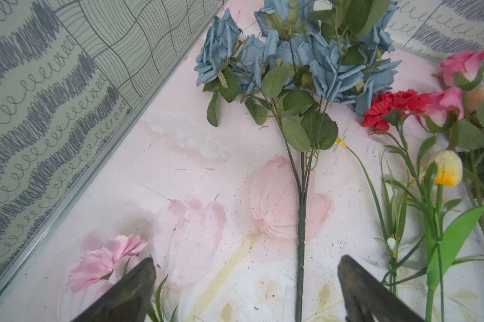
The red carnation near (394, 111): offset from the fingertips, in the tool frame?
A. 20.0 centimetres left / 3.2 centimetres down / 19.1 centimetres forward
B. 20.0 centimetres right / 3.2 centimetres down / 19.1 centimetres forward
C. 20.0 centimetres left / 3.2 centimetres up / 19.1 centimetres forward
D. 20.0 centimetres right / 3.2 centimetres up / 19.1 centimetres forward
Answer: D
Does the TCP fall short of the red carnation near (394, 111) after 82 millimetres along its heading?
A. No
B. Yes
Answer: B
